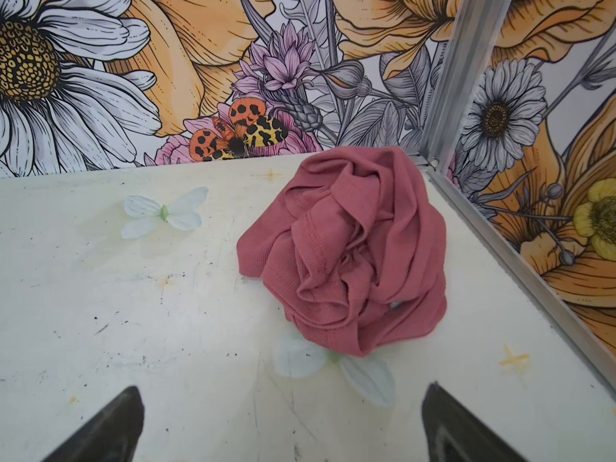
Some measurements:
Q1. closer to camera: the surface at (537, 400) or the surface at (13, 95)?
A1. The surface at (537, 400) is closer to the camera.

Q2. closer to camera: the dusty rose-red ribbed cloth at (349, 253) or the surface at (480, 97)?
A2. The dusty rose-red ribbed cloth at (349, 253) is closer to the camera.

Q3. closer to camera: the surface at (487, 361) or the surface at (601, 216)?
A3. The surface at (487, 361) is closer to the camera.

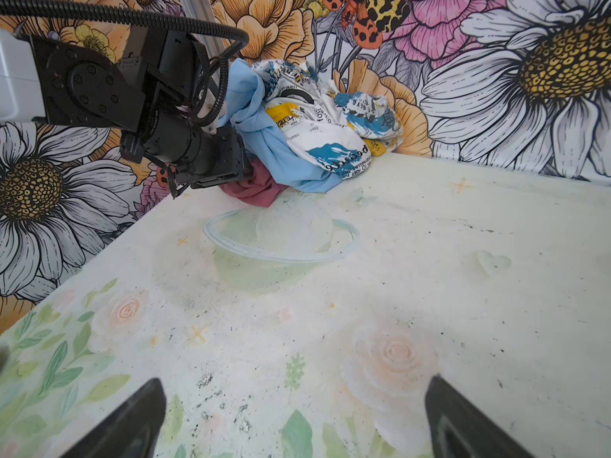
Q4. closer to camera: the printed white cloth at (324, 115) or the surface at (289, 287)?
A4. The surface at (289, 287) is closer to the camera.

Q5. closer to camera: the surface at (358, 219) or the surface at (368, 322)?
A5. The surface at (368, 322) is closer to the camera.

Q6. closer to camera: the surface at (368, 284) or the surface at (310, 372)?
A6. The surface at (310, 372) is closer to the camera.

